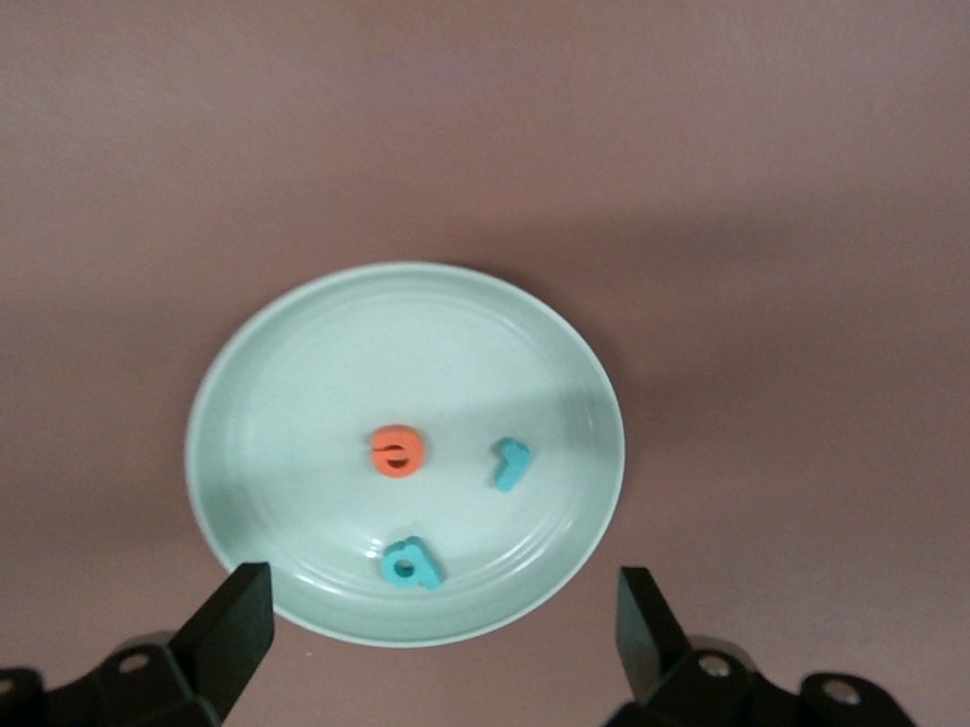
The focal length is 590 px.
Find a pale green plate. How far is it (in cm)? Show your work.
Location: (443, 349)
Edges: (187, 455), (623, 455)
Size in the image = 623 - 187 = 436 px
Physical size: about 19.7 cm
Distance from the camera = focal length * physical size / size in the image = 590 * 19.7 / 436 = 26.7 cm
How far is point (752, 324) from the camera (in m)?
0.29
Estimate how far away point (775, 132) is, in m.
0.26
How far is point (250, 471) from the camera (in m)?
0.28
